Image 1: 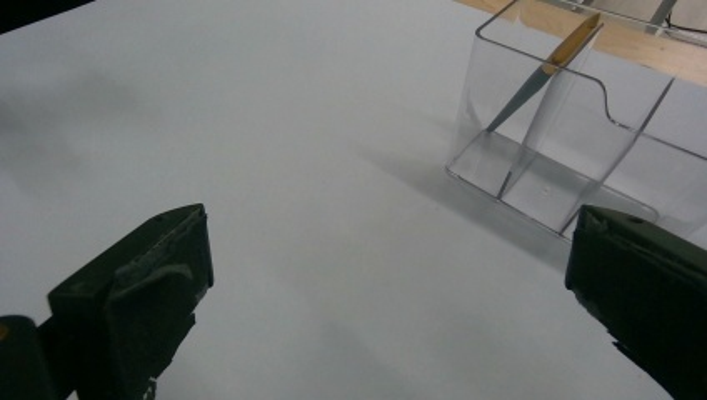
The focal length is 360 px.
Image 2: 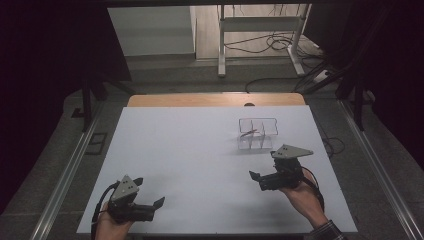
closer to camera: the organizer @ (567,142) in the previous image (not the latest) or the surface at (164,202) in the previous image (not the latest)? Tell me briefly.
That's the organizer @ (567,142) in the previous image (not the latest).
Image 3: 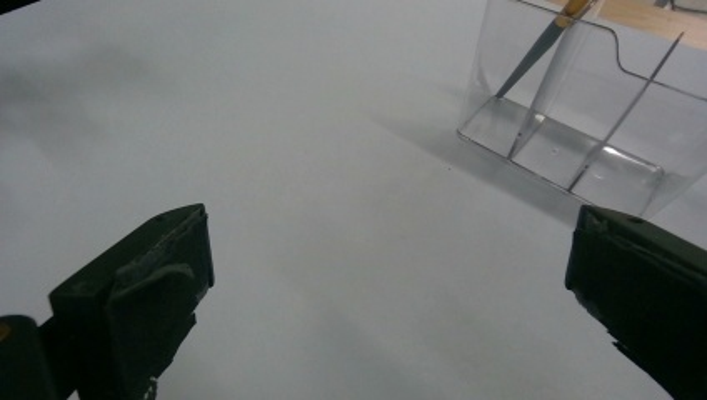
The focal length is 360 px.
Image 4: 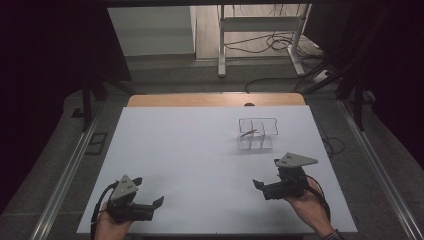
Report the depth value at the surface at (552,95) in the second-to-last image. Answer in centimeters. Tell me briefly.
Approximately 19.4 centimetres.
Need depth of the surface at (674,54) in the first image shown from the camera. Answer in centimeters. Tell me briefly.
Around 35.3 centimetres.
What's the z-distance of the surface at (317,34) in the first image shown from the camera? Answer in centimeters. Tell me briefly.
37.1 centimetres, roughly.
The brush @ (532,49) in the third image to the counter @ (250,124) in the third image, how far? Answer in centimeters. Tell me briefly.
It's about 19.7 centimetres.
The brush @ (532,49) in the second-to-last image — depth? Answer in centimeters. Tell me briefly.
Close to 18.3 centimetres.
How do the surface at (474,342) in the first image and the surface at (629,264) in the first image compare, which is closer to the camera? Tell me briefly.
The surface at (629,264) in the first image, I think.
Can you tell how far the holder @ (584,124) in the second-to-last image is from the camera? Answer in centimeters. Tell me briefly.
It's about 19.3 centimetres away.
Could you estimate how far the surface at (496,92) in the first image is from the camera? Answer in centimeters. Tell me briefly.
It's about 18.6 centimetres away.
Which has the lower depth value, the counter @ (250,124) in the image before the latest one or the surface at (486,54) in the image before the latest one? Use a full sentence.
It looks like the surface at (486,54) in the image before the latest one is nearer.
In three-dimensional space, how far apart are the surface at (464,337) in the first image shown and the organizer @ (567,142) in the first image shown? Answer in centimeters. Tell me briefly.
It comes to 11.1 centimetres.
